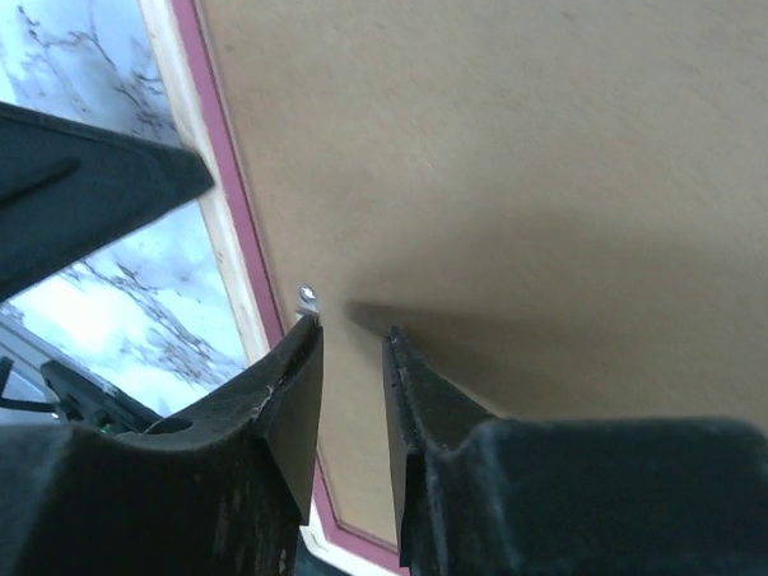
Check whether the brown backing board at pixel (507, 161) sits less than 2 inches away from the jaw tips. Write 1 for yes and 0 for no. 0
